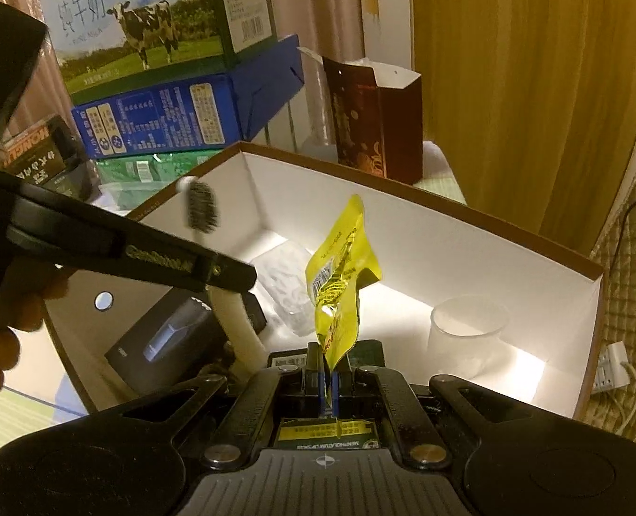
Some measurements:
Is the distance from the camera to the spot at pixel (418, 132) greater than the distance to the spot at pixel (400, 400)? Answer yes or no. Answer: yes
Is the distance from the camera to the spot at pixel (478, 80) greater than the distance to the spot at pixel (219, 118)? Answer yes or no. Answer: yes
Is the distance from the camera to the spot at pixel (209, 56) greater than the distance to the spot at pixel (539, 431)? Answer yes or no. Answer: yes
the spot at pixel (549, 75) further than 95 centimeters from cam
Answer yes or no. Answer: no
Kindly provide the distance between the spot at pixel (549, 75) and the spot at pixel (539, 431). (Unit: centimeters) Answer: 61.5 centimeters
